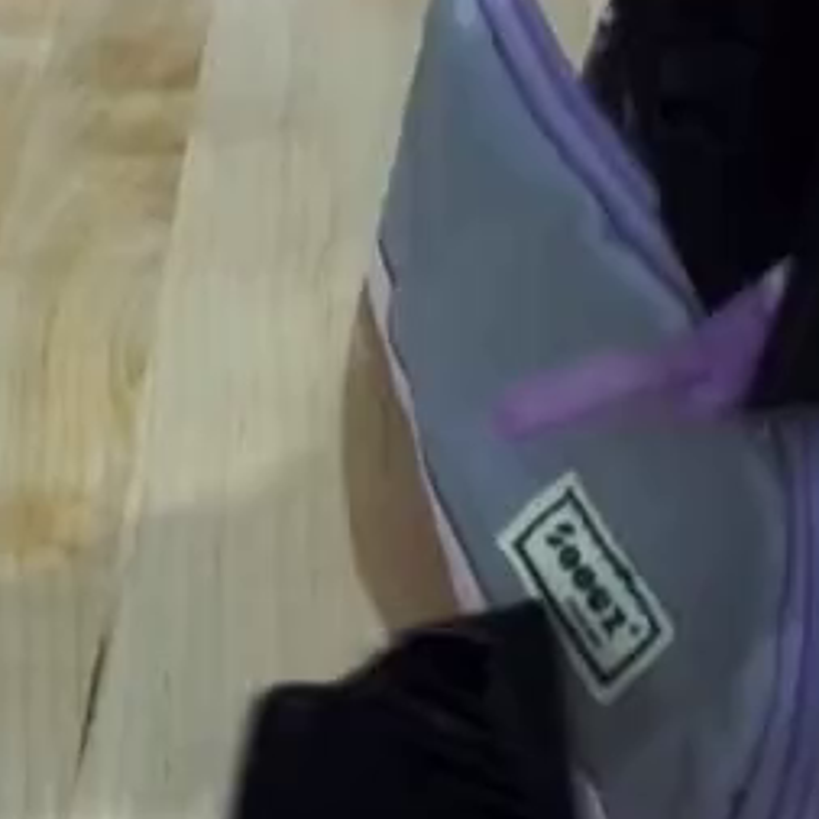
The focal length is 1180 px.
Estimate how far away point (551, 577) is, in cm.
22.6
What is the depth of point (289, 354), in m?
0.317
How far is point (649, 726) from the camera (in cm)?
21.7
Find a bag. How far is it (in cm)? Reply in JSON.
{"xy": [639, 506], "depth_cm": 21.5}
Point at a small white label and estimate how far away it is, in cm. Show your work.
Position in the image: (558, 542)
Endpoints: (531, 502), (641, 671)
Span in the image = sqrt((641 - 531)^2 + (671 - 502)^2) = 202 px
Actual span ≈ 3.8 cm
Depth = focal length * actual span / span in the image = 1180 * 3.8 / 202 = 22.2 cm
